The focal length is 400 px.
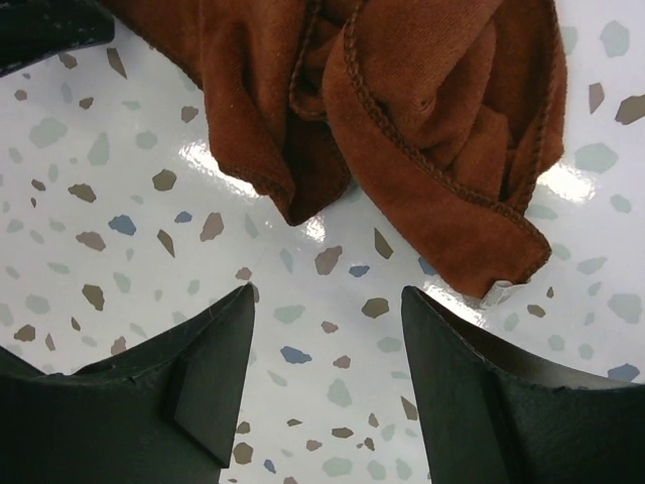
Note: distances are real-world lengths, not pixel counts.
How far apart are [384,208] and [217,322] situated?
0.105m

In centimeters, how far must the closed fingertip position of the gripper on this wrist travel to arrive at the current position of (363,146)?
6.4

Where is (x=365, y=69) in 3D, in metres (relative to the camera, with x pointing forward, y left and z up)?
(0.149, -0.013, 0.067)

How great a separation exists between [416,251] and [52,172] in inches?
8.95

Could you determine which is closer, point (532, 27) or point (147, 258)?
point (532, 27)

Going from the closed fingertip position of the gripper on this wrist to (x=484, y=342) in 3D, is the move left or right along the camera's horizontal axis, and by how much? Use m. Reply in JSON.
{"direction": "right", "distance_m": 0.037}

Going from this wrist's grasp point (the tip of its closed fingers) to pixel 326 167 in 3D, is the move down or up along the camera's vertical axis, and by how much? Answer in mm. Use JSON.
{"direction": "up", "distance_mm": 60}

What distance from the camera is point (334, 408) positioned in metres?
0.253

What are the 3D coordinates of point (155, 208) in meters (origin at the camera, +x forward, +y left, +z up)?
(0.240, 0.106, 0.024)

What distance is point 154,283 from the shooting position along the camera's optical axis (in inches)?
9.95

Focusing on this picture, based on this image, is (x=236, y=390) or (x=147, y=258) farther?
(x=147, y=258)

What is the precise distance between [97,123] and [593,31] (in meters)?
0.266

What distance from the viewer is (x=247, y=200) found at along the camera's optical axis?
0.229 meters

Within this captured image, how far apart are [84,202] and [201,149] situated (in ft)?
0.289

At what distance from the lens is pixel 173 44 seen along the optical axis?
0.692ft

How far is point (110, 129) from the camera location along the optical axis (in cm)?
23.2

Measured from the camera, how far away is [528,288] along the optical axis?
0.215m

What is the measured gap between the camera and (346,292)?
233mm

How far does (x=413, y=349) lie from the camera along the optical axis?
12.9cm

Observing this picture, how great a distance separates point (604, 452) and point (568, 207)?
18.6cm

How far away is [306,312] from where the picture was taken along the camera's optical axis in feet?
0.787

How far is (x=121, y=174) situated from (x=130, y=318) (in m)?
0.094

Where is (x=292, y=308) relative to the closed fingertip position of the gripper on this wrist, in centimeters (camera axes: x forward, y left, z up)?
(9.1, 2.1, -1.8)

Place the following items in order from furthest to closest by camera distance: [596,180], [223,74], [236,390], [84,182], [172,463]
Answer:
[84,182] > [596,180] > [223,74] > [236,390] > [172,463]

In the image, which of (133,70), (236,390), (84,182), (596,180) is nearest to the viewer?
(236,390)

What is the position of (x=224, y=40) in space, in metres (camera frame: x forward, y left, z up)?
(0.178, 0.048, 0.094)

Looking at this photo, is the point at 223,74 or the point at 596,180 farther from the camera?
the point at 596,180
